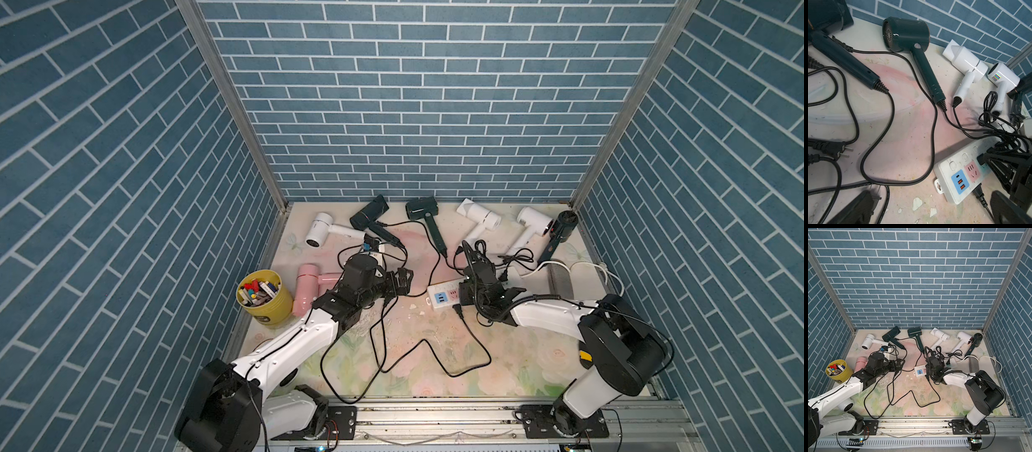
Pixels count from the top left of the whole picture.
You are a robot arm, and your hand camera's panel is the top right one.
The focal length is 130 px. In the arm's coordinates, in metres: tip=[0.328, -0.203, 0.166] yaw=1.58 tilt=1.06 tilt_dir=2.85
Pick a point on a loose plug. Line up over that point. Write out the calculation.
Loose plug: pixel (834, 149)
Going straight down, the gripper lands at: (890, 194)
Offset right in the picture: about -0.094 m
Offset up in the picture: about 0.055 m
Picture right, in the arm's axes = (cos(yaw), sin(yaw)) = (cos(1.58), sin(1.58)) = (-0.009, 1.000)
Picture up, in the arm's axes = (-sin(yaw), cos(yaw)) = (-1.000, -0.009)
Move = offset right * picture right + offset up * picture up = -0.094 * (-0.009, 1.000) + 0.055 * (-1.000, -0.009) = (-0.054, -0.094) m
New position = tip + move = (0.328, -0.203) + (-0.054, -0.094) = (0.274, -0.297) m
Distance to move = sqrt((-0.054)^2 + (-0.094)^2) = 0.108 m
Lined up already (within 0.02 m)? 0.108 >= 0.02, so no
